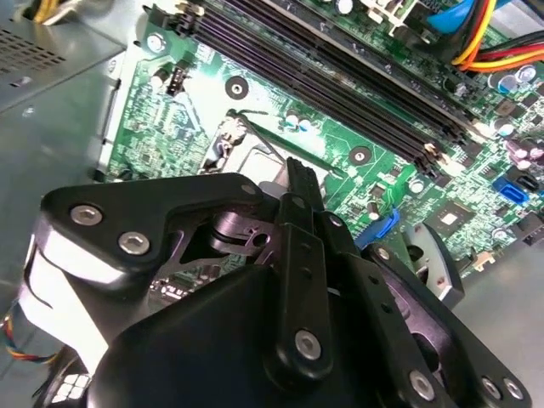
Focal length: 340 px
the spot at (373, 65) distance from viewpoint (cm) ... 12.8
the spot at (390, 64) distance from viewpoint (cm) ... 14.6
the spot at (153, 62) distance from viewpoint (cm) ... 16.5
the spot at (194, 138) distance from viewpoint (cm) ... 18.7
